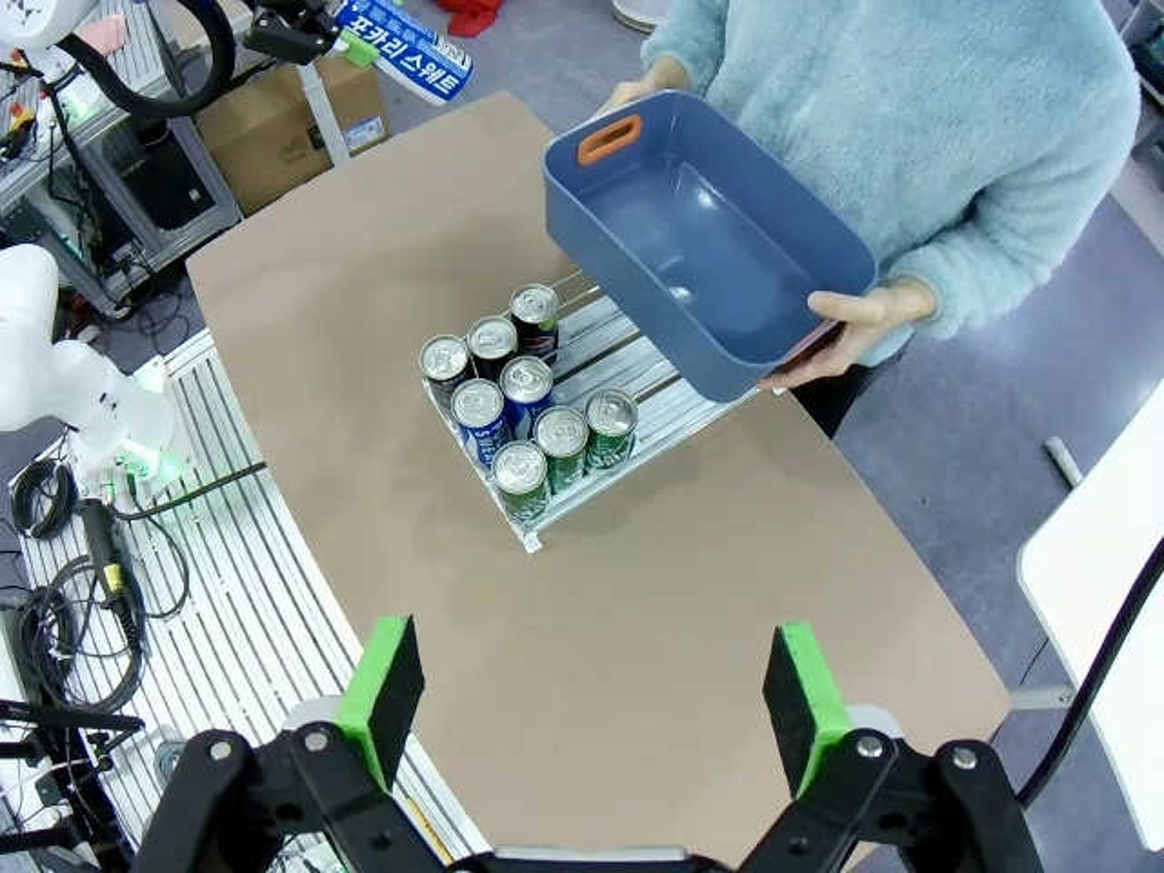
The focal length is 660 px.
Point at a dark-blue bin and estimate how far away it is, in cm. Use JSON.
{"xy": [688, 222], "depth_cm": 63.6}
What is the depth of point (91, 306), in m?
1.81
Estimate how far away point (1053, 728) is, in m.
1.43
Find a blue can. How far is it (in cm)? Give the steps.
Pixel: (479, 404)
Endpoints: (461, 431), (502, 415)
Span in the image = sqrt((502 - 461)^2 + (431 - 415)^2) = 44 px
True span ≈ 4.3 cm
Depth = focal length * true span / span in the image = 660 * 4.3 / 44 = 64.5 cm
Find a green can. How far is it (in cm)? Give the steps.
Pixel: (519, 464)
Endpoints: (494, 484), (547, 480)
Span in the image = sqrt((547 - 494)^2 + (484 - 480)^2) = 53 px
True span ≈ 4.9 cm
Depth = focal length * true span / span in the image = 660 * 4.9 / 53 = 61.0 cm
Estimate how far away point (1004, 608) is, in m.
1.58
